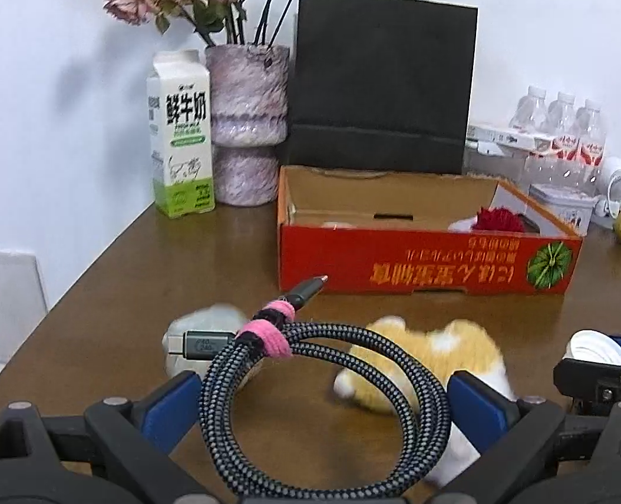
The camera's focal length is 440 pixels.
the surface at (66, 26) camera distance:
64.4 cm
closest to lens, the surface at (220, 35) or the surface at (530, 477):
the surface at (530, 477)
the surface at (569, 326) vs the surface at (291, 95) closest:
the surface at (569, 326)
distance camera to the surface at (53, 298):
88.2 cm
